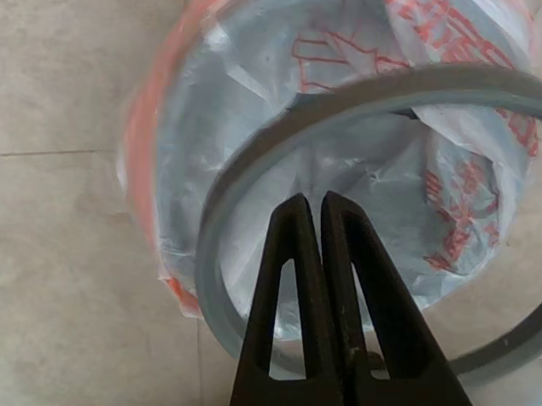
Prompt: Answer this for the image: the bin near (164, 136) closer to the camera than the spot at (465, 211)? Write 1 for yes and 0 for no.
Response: 1

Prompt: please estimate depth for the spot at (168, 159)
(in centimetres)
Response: 32.9 centimetres.

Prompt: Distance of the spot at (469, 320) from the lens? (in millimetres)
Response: 807 millimetres.

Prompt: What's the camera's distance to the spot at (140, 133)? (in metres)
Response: 0.333 metres.

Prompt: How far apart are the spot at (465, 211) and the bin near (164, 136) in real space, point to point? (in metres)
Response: 0.206 metres.

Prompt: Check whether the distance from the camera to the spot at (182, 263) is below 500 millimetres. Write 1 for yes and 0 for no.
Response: 1

